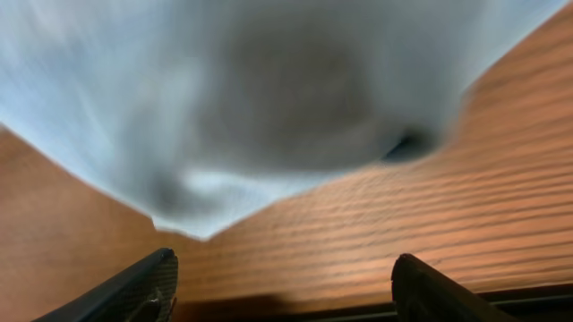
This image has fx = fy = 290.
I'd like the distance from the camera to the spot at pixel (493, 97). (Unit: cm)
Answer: 10 cm
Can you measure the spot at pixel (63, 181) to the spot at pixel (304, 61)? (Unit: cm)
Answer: 12 cm
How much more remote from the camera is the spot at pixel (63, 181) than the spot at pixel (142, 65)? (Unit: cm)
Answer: 3 cm
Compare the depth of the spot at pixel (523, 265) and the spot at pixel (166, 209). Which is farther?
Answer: the spot at pixel (523, 265)
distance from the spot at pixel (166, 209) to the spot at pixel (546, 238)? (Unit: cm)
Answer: 18 cm
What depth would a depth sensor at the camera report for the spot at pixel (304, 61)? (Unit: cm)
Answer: 10 cm
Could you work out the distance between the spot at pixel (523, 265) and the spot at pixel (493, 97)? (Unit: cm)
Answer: 10 cm
